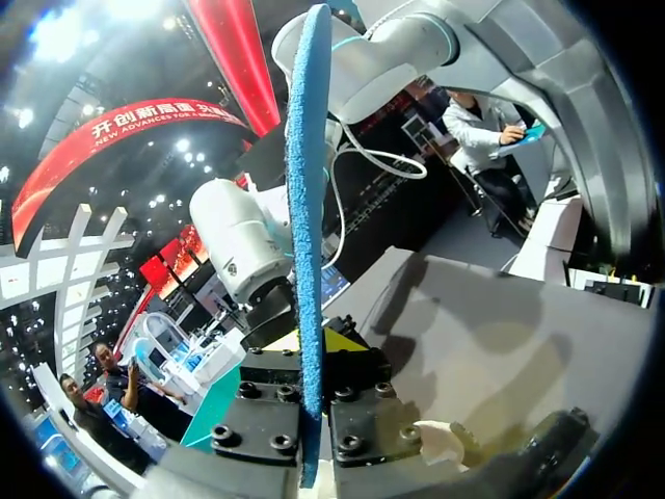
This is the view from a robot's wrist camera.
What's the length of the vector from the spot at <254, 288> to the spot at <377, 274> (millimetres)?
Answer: Just about 636 millimetres.
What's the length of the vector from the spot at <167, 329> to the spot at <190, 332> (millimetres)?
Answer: Just about 761 millimetres.
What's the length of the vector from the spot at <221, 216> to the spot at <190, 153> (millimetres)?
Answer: Just about 5389 millimetres.
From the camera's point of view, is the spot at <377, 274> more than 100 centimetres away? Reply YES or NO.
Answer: NO.
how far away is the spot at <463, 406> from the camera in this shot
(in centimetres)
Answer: Roughly 19 centimetres from the viewpoint.
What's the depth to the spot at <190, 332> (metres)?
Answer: 4.96 metres from the camera.
